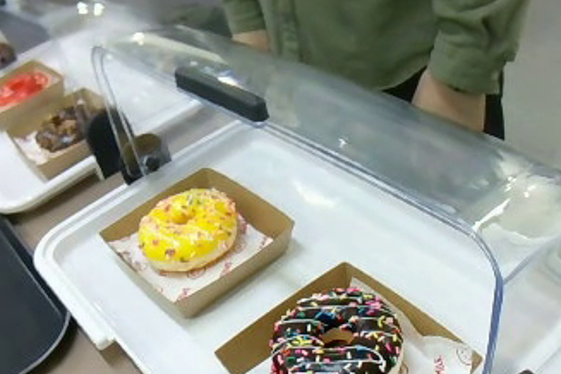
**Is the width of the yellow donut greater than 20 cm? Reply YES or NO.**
NO

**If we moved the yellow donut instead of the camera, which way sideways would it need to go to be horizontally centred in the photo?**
right

